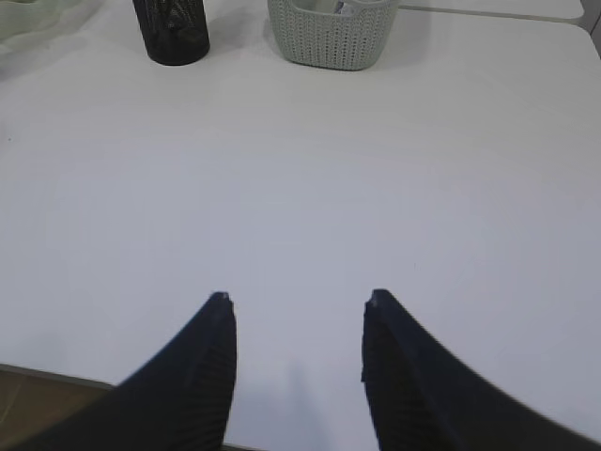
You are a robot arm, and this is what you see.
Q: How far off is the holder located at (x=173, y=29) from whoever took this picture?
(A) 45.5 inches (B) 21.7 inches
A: B
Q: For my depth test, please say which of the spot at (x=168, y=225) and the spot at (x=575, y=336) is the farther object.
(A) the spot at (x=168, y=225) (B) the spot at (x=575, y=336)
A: A
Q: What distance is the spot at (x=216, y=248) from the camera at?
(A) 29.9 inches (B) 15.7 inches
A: B
